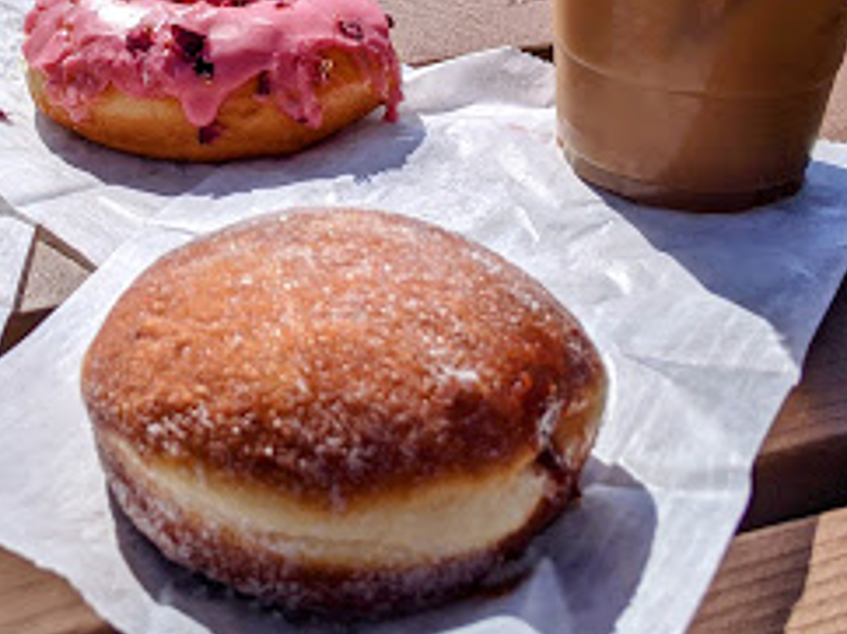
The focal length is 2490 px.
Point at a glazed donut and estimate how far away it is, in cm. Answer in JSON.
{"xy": [341, 408], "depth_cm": 43.9}
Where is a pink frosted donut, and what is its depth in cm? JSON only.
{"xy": [208, 50], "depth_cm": 60.4}
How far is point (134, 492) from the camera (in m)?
0.45
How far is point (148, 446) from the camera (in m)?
0.45
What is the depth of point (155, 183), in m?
0.60
